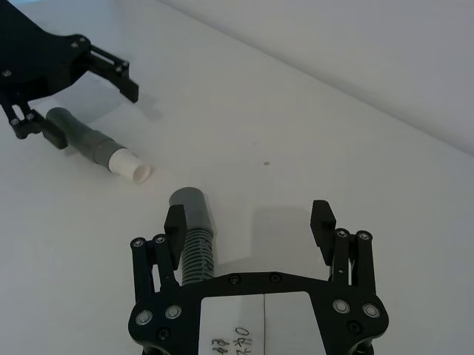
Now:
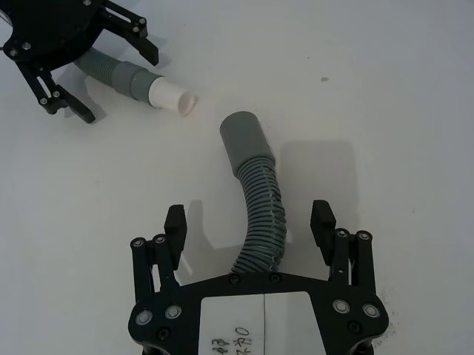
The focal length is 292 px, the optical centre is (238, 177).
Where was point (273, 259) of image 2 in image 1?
hidden
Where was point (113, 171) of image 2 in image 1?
[62, 227]
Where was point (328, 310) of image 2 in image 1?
on the gripper
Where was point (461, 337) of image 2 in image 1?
out of view
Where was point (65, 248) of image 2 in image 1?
out of view
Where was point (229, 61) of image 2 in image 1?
[187, 140]
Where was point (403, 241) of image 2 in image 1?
hidden
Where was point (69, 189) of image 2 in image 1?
[12, 240]
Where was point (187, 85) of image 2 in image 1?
[146, 156]
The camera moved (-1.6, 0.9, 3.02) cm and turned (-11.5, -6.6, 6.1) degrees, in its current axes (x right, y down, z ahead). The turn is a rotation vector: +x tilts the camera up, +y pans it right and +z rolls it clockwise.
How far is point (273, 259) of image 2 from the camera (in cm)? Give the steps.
Same point in image 1: hidden, so can't triangulate
Estimated depth ≈ 14.3 cm
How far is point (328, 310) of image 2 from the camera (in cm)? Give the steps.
Same point in image 1: it moves with the camera, so can't triangulate
Estimated depth ≈ 10.4 cm
